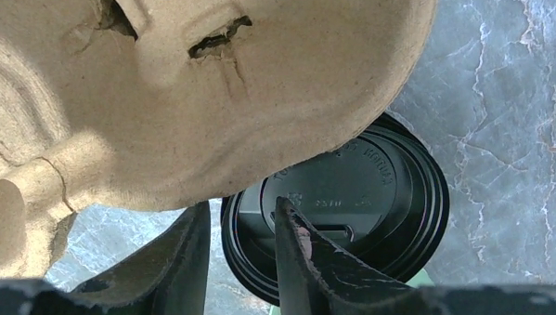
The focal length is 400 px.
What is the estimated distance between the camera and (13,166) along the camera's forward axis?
0.095m

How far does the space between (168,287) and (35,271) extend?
0.221ft

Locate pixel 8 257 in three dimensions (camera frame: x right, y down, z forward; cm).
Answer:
(-8.2, 3.1, 11.6)

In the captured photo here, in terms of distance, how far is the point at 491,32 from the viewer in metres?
0.184

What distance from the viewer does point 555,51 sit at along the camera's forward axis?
0.633ft

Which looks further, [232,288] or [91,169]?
[232,288]

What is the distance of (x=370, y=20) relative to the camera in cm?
9.4

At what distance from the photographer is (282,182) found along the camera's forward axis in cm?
16.9

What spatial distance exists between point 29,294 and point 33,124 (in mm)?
72

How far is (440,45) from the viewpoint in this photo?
7.19 inches

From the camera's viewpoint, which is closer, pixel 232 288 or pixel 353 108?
pixel 353 108

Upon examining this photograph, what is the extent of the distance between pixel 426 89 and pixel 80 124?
6.05 inches

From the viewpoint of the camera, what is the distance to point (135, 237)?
8.28 inches

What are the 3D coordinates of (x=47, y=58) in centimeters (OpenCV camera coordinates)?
(-5.4, -2.3, 9.0)

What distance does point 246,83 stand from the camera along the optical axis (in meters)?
0.110

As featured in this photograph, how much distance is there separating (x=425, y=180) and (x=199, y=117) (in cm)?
9.9

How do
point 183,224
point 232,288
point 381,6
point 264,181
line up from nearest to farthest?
1. point 381,6
2. point 183,224
3. point 264,181
4. point 232,288

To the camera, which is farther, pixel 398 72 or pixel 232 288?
pixel 232 288

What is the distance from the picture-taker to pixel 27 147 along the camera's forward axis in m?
0.092

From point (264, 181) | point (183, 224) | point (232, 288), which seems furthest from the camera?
point (232, 288)

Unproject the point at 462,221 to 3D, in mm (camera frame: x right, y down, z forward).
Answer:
(106, 37, 239)

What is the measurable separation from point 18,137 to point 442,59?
17.0 cm
